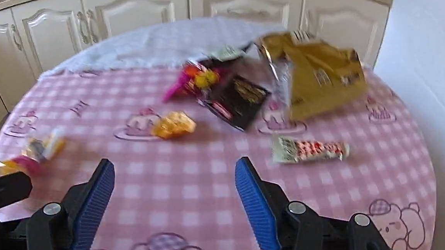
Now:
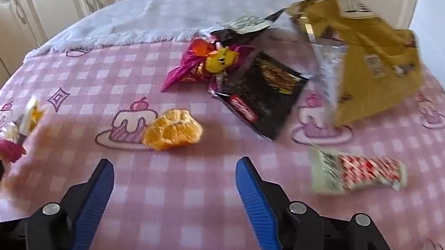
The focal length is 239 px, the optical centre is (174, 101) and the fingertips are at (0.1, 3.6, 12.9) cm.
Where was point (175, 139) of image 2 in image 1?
[175, 130]
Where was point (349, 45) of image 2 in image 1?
[298, 63]
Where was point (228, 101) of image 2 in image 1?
[212, 106]
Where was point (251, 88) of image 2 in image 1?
[228, 98]
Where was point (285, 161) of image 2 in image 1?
[253, 145]
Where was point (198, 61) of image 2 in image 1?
[189, 79]
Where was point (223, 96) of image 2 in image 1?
[208, 103]
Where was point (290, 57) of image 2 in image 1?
[258, 78]
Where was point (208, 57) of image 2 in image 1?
[197, 76]
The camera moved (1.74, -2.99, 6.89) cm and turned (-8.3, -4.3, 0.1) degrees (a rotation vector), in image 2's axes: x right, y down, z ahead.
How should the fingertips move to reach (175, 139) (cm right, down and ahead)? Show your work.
Same point in image 1: (175, 130)
Lens distortion: small
Corrected for the turn = (175, 130) rotated by (8.3, 4.3, -0.1) degrees = (193, 95)
Disparity in y = 95 - 139 = -44 px
Pixels from centre = 95 - 101 = -6 px
Depth = (focal length × move down - pixels from centre × move ahead) / disparity = (239 × (-2.99) - (-6) × 6.89) / (-44) = (-714.61 - (-41.34)) / (-44) = -673.27 / (-44) = 15.3 cm
Right of the camera = (x - centre x) × depth / focal length = (175 - 174) × 15.3 / 239 = 0.1 cm
Down from the camera = (y - centre y) × depth / focal length = (139 - 101) × 15.3 / 239 = 2.4 cm
Offset = (right, down, depth) - fingertips = (0.1, 2.4, 15.3) - (0.1, 3.6, 12.9) = (0.0, -1.2, 2.4) cm
Between the fingers? no
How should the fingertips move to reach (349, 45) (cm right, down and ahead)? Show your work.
Same point in image 1: (298, 63)
Lens distortion: too large to triangulate
Estimated depth ≈ 14.3 cm
Right of the camera ≈ 13.5 cm
Down from the camera ≈ -4.3 cm
Offset = (right, down, depth) - fingertips = (13.5, -4.3, 14.3) - (0.1, 3.6, 12.9) = (13.4, -7.9, 1.4) cm
Between the fingers? no
